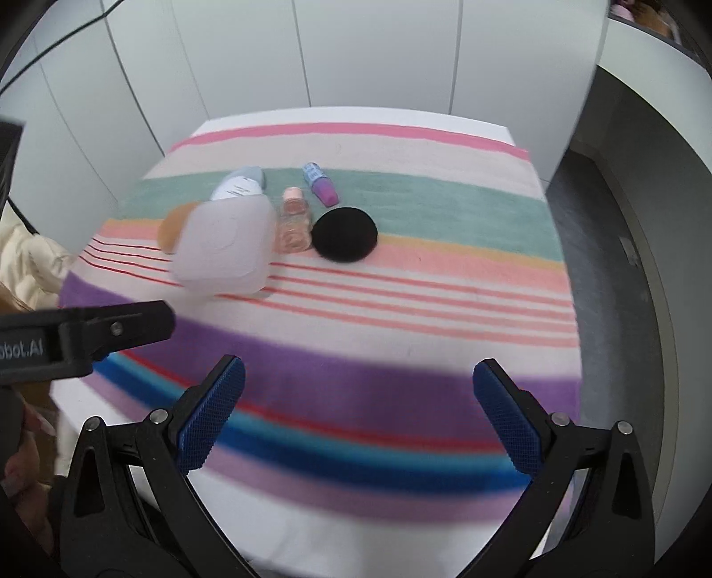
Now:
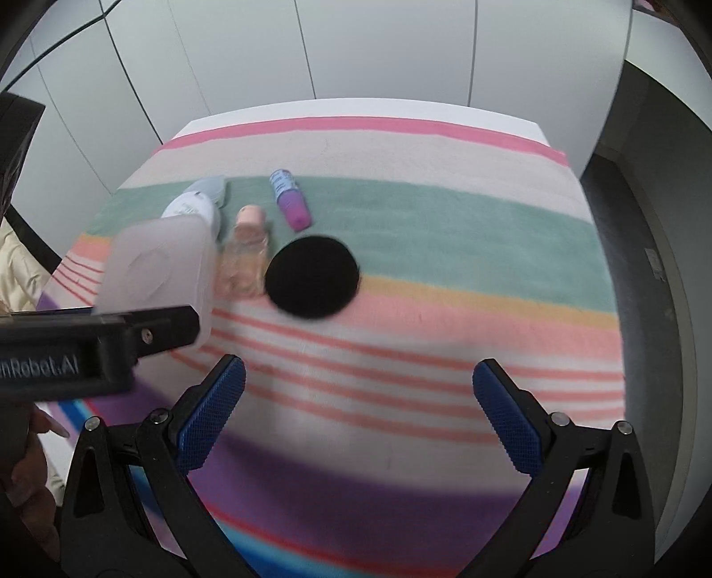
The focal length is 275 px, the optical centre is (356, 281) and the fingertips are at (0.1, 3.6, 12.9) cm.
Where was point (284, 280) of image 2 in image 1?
[325, 237]
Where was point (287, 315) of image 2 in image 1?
[329, 260]
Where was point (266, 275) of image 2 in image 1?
[312, 234]
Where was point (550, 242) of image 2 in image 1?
[510, 213]
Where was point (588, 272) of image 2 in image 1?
[539, 234]
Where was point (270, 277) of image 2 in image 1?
[315, 236]
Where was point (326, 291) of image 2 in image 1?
[356, 243]
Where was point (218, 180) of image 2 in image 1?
[256, 170]
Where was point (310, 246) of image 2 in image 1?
[342, 214]
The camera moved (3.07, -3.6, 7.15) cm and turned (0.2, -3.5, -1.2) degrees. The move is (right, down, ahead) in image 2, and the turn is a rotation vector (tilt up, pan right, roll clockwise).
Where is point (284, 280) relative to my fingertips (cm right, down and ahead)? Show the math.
Match in image 1: (325, 237)
Lens distortion: small
Corrected for the turn = (325, 237) rotated by (-0.2, 3.5, 1.2) degrees = (343, 238)
Shift in x = 343 - 284 = 59 px
Pixels from centre = 343 - 356 = -13 px
Depth = (focal length · move right - pixels from centre · move ahead) / shift = (275 · 3.07 - (-13) · 7.15) / 59 = (844.25 - (-92.95)) / 59 = 937.2 / 59 = 15.9 cm
Right of the camera = (x - centre x) · depth / focal length = (284 - 356) · 15.9 / 275 = -4.2 cm
Down from the camera = (y - centre y) · depth / focal length = (280 - 281) · 15.9 / 275 = -0.1 cm
From the fingertips = (right, down, depth) - fingertips = (-4.2, -0.1, 15.9) - (0.1, 3.6, 12.9) = (-4.3, -3.7, 3.0) cm
Between the fingers? no
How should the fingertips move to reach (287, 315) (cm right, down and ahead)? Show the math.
Match in image 1: (329, 260)
Lens distortion: small
Corrected for the turn = (329, 260) rotated by (-0.2, 3.5, 1.2) degrees = (346, 261)
Shift in x = 346 - 287 = 59 px
Pixels from centre = 346 - 356 = -10 px
Depth = (focal length · move right - pixels from centre · move ahead) / shift = (275 · 3.07 - (-10) · 7.15) / 59 = (844.25 - (-71.5)) / 59 = 915.75 / 59 = 15.5 cm
Right of the camera = (x - centre x) · depth / focal length = (287 - 356) · 15.5 / 275 = -3.9 cm
Down from the camera = (y - centre y) · depth / focal length = (315 - 281) · 15.5 / 275 = 1.9 cm
From the fingertips = (right, down, depth) - fingertips = (-3.9, 1.9, 15.5) - (0.1, 3.6, 12.9) = (-4.0, -1.7, 2.6) cm
Between the fingers? no
